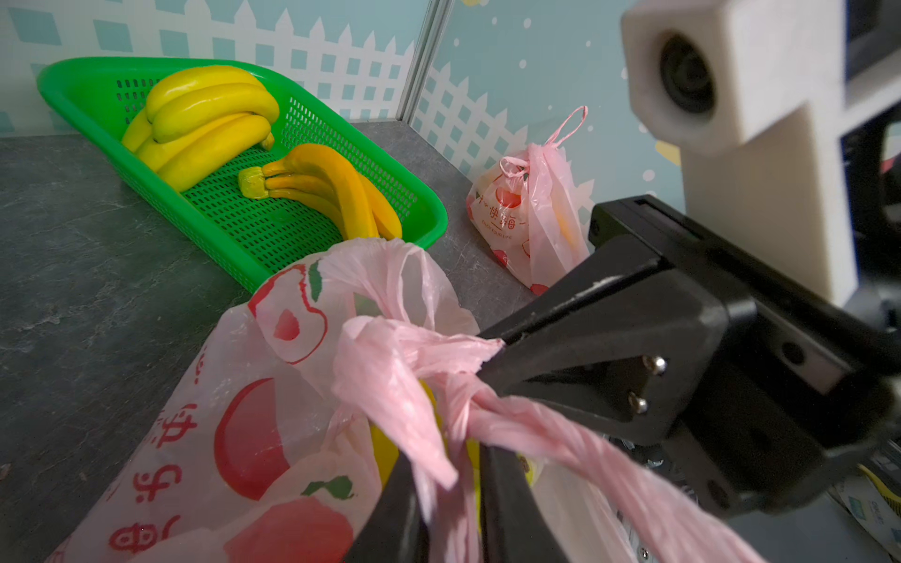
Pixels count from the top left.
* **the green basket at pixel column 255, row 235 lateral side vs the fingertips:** left
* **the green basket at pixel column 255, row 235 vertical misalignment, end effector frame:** 0.048 meters down
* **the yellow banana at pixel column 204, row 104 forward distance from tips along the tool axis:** 0.329 meters
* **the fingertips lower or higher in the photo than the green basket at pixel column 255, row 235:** lower
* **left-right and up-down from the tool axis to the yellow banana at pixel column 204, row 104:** 0.278 meters left and 0.087 meters up
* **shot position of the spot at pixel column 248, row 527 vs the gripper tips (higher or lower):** lower
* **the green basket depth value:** 0.386 meters
